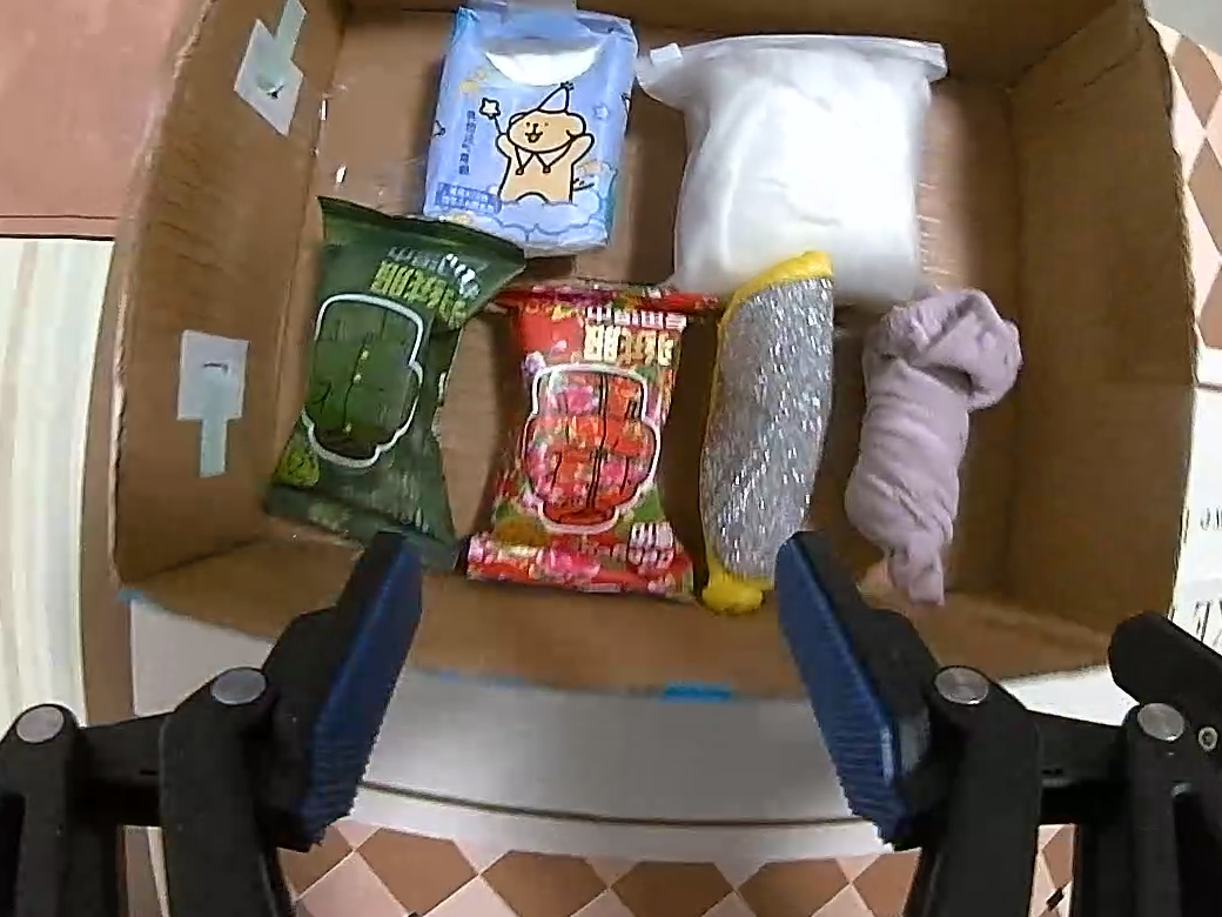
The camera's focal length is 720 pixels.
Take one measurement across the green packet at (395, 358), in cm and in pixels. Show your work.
Physical size: about 11.9 cm
Opposite edges: (356, 540), (425, 220)
Apparent size = sqrt((425 - 356)^2 + (540 - 220)^2) = 327 px
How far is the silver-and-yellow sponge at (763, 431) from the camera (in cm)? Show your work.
Physical size: about 4.1 cm
Opposite edges: (705, 424), (825, 440)
Apparent size = sqrt((825 - 705)^2 + (440 - 424)^2) = 121 px
Depth = focal length * physical size / apparent size = 720 * 4.1 / 121 = 24.4 cm
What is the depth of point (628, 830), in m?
0.268
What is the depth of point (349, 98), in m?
0.288
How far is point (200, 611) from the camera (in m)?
0.168
